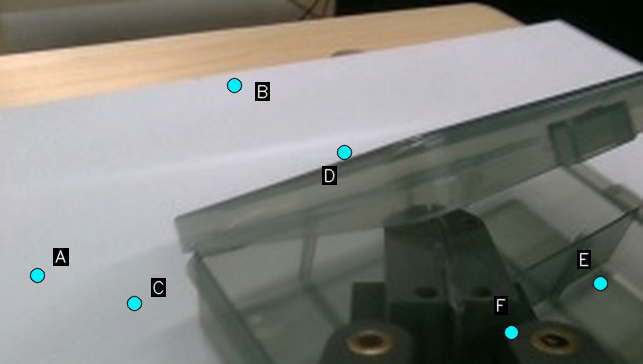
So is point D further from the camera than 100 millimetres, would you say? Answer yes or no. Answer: Yes.
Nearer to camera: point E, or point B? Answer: Point E.
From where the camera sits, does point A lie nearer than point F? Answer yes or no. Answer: No.
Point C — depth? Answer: 223 millimetres.
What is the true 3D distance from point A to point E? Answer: 253 millimetres.
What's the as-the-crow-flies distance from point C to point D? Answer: 148 millimetres.
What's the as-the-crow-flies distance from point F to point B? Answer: 316 millimetres.
